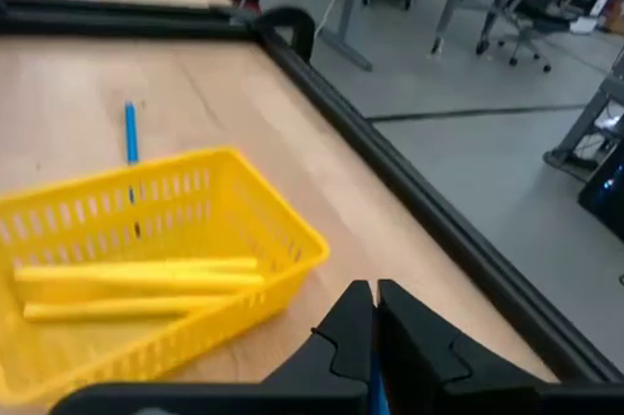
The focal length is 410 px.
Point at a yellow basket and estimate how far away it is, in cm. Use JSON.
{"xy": [187, 205], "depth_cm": 26.9}
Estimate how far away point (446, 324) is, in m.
0.077
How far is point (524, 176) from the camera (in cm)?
221.2
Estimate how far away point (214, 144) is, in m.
0.369
